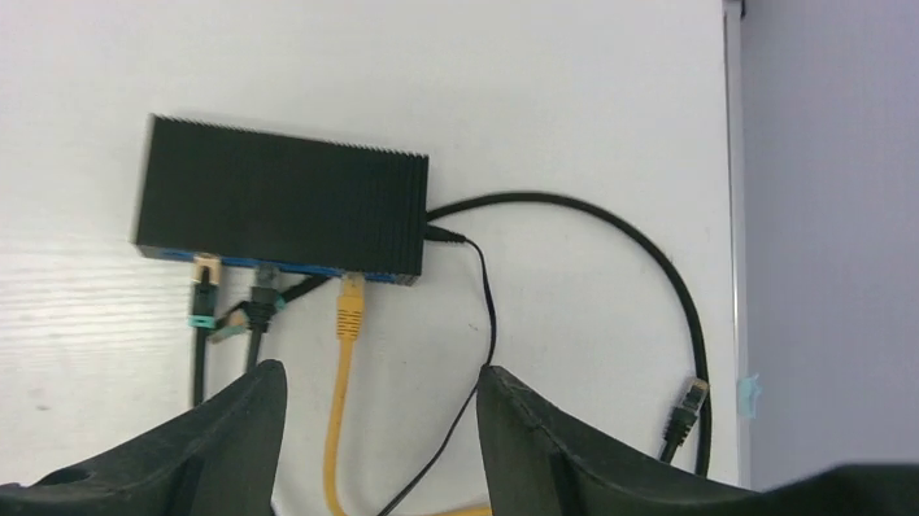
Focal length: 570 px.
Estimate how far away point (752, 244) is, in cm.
37.6
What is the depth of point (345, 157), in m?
0.291
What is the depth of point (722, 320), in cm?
36.6
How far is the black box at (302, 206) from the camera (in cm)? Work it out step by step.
Actual size ~ 13.9 cm
Endpoints: (145, 185), (425, 224)
Size in the image = sqrt((425 - 145)**2 + (224 - 185)**2) = 283 px
Distance from the camera = focal length * actual size / size in the image = 570 * 13.9 / 283 = 28.0 cm
